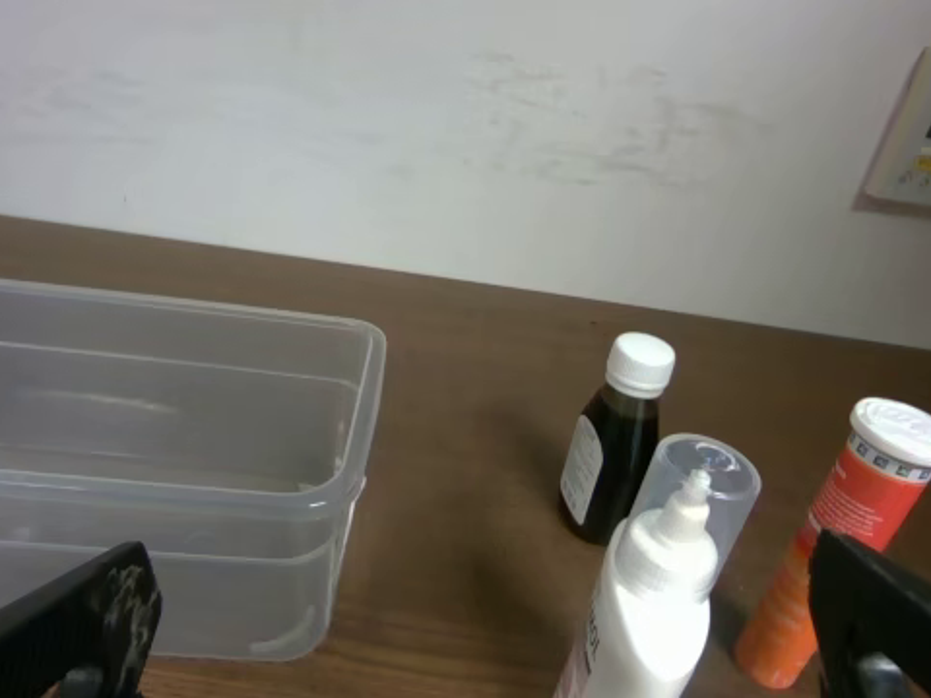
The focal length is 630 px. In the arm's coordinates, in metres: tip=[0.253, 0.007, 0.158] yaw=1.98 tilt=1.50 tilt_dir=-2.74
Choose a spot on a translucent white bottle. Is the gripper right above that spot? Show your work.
Translucent white bottle: pixel (639, 648)
Spot straight below the gripper: below the image
Error right in the image ~ 0.060 m
Error up in the image ~ 0.046 m
Image right, in the arm's axes = (cos(yaw), sin(yaw)) = (cos(1.98), sin(1.98)) = (-0.398, 0.917)
Image up, in the arm's axes = (-sin(yaw), cos(yaw)) = (-0.917, -0.398)
Move = error right * image right + error up * image up = 0.060 * (-0.398, 0.917) + 0.046 * (-0.917, -0.398) = (-0.066, 0.037) m
New position = tip + move = (0.253, 0.007) + (-0.066, 0.037) = (0.187, 0.044) m
Distance to move = sqrt((-0.066)**2 + 0.037**2) = 0.076 m
Lined up (within 0.02 m)? 0.076 >= 0.02, so no
